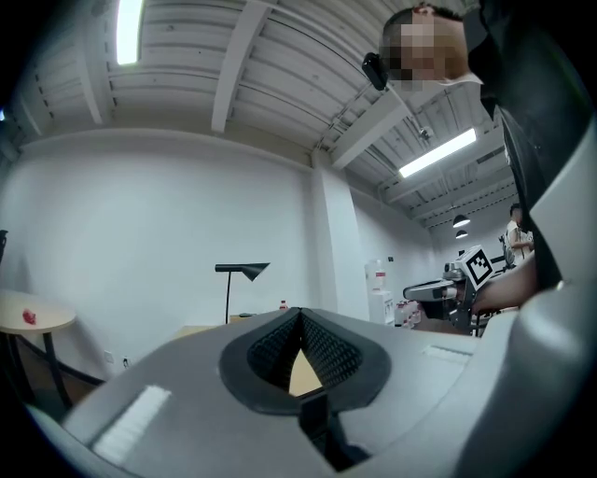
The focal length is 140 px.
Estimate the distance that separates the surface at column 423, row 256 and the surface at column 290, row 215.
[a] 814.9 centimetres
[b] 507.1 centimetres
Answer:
b
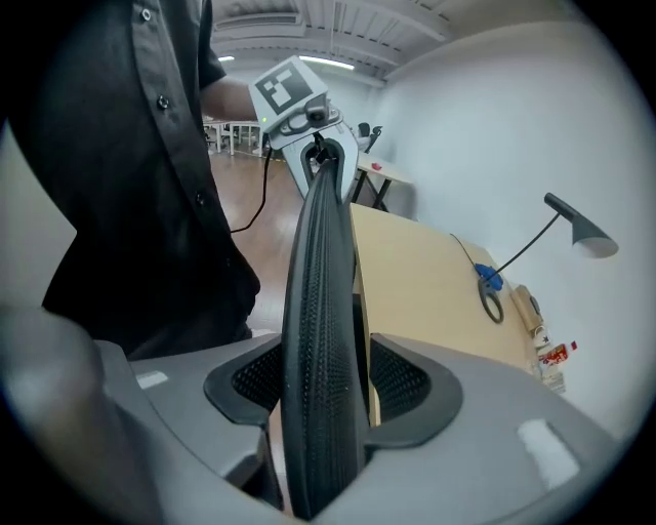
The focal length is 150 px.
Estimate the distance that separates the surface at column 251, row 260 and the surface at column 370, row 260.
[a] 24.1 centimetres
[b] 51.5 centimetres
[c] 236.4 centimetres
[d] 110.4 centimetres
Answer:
d
